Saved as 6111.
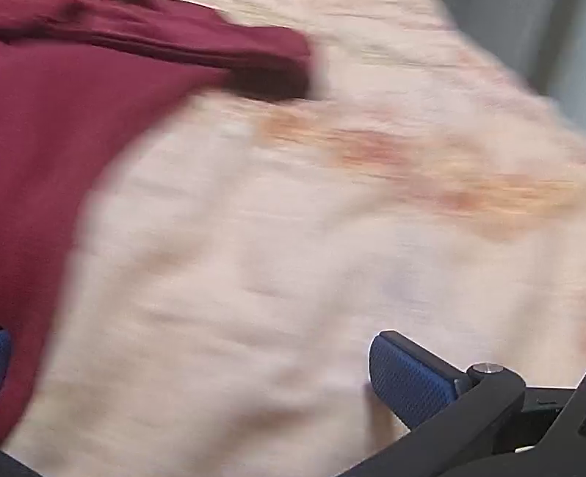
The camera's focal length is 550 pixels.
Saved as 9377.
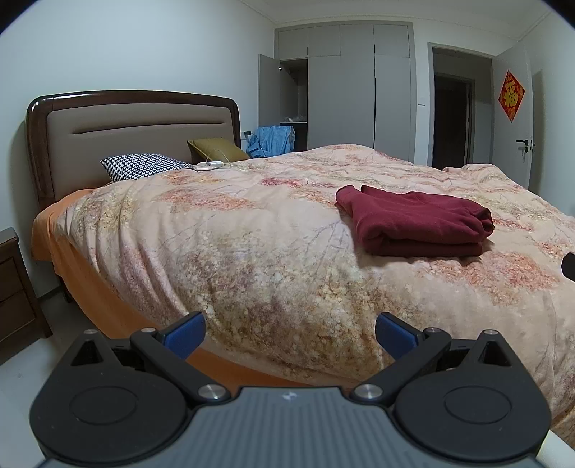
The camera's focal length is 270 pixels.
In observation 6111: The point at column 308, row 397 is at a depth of 149mm.
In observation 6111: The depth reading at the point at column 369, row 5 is 1109mm.
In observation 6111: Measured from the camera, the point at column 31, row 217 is 152mm away.
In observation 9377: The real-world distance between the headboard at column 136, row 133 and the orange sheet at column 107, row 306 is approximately 1237mm.
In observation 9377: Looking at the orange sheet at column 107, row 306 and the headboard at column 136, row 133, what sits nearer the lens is the orange sheet.
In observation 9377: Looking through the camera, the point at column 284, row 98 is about 3310mm away.
